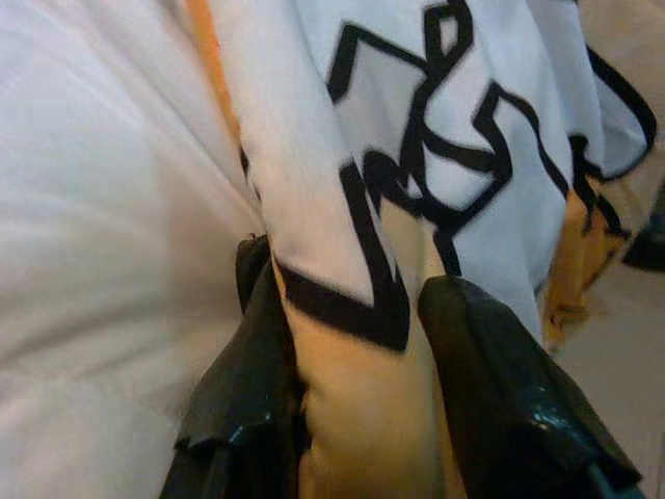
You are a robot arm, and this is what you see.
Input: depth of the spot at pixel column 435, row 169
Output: 11.7cm.
